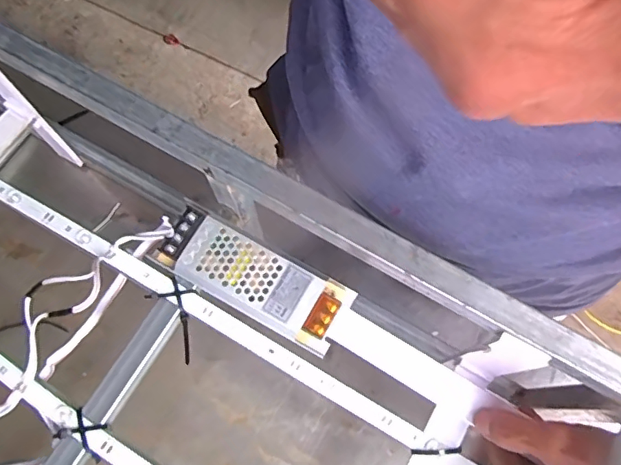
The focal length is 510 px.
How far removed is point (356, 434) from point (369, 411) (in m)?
0.10

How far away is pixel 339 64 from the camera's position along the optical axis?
28.4 cm

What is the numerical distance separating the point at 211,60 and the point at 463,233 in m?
1.35

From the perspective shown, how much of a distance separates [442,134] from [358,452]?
31.5cm

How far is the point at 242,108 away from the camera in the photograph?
1446 mm

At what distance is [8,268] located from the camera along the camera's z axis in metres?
0.51

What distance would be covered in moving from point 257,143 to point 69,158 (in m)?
0.89

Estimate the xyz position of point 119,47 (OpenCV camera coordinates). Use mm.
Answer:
(-563, -548, 1504)

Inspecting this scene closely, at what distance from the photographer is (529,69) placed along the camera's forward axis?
87mm

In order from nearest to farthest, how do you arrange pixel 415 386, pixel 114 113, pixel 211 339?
pixel 114 113, pixel 415 386, pixel 211 339

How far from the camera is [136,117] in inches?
13.23

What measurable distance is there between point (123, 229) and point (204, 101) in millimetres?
1004

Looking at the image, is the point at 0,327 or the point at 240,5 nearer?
the point at 0,327

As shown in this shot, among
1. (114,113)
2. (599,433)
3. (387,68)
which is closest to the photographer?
(387,68)

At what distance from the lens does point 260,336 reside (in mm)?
381

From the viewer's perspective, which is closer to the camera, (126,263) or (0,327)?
(126,263)

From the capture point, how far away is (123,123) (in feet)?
1.13

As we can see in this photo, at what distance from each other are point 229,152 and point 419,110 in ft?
0.41

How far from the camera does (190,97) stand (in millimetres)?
1451

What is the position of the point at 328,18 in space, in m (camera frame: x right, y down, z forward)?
(0.010, -0.120, 0.286)

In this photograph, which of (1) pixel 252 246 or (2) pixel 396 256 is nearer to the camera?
(2) pixel 396 256

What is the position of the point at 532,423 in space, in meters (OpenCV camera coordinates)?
(0.139, 0.120, 0.319)

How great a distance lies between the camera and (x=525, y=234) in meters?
0.28
